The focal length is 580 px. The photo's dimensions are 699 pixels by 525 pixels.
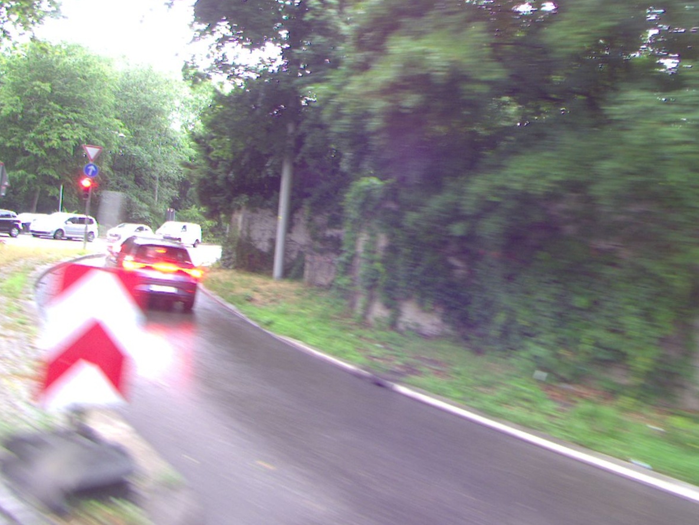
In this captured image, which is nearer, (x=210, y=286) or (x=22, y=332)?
(x=22, y=332)

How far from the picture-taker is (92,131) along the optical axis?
55.7 m

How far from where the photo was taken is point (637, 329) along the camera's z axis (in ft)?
23.5

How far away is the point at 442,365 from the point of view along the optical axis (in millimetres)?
9308

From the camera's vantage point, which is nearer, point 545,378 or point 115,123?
point 545,378

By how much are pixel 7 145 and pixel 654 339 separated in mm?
58164

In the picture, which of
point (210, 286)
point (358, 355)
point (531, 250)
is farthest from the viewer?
point (210, 286)

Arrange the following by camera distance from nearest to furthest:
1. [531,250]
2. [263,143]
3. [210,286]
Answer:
[531,250]
[210,286]
[263,143]

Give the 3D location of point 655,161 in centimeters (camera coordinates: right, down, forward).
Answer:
(336, -106, 619)

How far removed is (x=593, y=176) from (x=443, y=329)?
535cm

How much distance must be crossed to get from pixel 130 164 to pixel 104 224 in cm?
1411

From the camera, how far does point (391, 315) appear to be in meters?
12.3

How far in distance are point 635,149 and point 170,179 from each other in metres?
76.9

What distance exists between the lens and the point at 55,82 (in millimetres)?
53987

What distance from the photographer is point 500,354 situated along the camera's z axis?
9.28m

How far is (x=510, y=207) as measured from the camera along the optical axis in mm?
7311

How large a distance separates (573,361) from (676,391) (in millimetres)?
1400

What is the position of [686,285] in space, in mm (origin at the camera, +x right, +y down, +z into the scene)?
(3996, 260, 6644)

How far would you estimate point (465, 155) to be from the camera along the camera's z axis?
29.4 feet

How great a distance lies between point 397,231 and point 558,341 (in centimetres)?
462

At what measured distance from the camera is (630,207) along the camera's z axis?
715 centimetres

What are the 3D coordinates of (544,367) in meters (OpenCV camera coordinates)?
(2.95, 1.52, 8.63)

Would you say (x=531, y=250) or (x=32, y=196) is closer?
(x=531, y=250)
